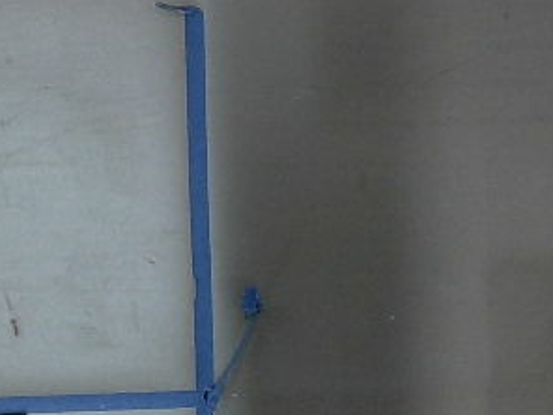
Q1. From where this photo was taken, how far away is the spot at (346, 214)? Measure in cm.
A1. 46.9 centimetres.

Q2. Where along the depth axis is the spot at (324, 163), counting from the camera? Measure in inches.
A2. It's roughly 18.2 inches from the lens.

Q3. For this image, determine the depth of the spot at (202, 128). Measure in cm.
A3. It's roughly 45.4 centimetres from the lens.

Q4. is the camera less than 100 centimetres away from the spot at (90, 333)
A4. Yep

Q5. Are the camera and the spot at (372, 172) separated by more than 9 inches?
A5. Yep

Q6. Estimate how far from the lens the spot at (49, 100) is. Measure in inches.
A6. It's about 17.5 inches away.

